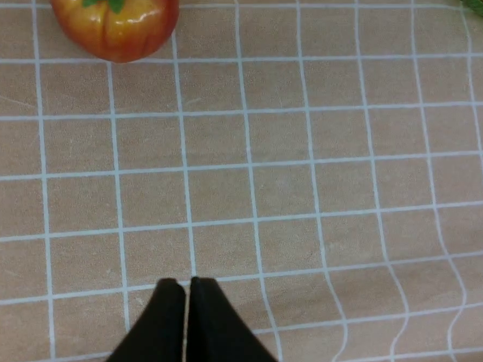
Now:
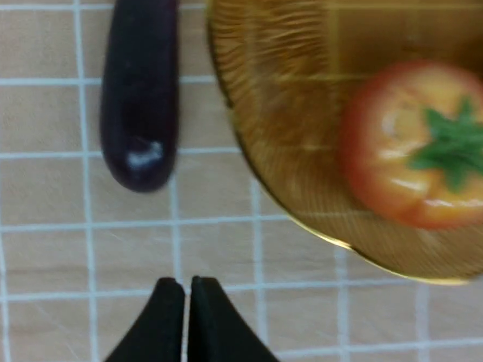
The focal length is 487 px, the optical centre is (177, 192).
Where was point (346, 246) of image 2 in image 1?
out of view
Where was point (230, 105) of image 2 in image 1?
out of view
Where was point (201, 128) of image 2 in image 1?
out of view
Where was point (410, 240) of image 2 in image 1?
out of view
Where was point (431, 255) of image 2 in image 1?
out of view
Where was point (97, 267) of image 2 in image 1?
out of view
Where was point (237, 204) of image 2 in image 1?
out of view
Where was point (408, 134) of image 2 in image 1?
out of view
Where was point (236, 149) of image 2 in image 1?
out of view
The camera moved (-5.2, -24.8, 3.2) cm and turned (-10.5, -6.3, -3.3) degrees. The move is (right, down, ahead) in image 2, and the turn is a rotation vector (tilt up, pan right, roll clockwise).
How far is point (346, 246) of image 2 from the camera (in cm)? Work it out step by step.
Match in image 1: out of view, so can't triangulate
Estimated depth ≈ 25.9 cm
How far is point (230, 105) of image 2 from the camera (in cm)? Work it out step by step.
Match in image 1: out of view, so can't triangulate
Estimated depth ≈ 25.2 cm
